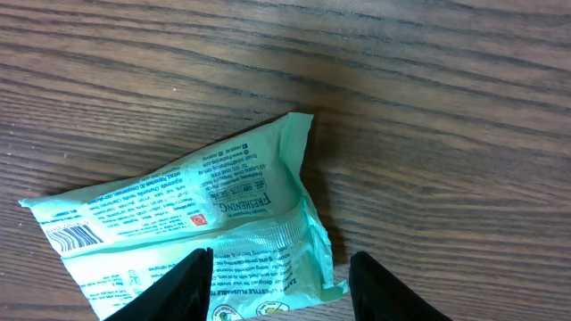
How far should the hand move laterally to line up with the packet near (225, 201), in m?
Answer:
0.022 metres left
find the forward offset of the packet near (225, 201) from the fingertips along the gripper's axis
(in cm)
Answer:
2.3 centimetres
